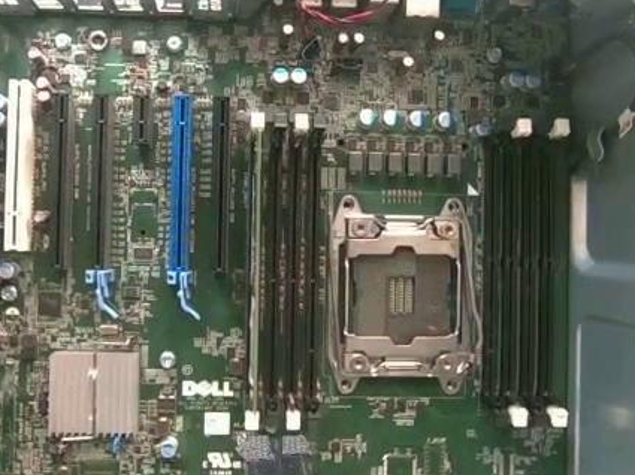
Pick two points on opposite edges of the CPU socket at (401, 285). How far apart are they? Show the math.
Real span ≈ 8.4 cm
Opposite edges: (401, 215), (401, 377)
Span in pixels = 377 − 215 = 162 px
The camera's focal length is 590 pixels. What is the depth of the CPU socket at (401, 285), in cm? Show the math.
Distance from the camera = focal length × real span / span in pixels = 590 × 8.4 / 162 = 30.6 cm
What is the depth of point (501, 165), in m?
0.312
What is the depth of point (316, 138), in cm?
30.3
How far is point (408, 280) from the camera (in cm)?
30.8
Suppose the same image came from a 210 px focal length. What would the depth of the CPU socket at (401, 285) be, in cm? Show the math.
Distance from the camera = focal length × real span / span in pixels = 210 × 8.4 / 162 = 10.9 cm
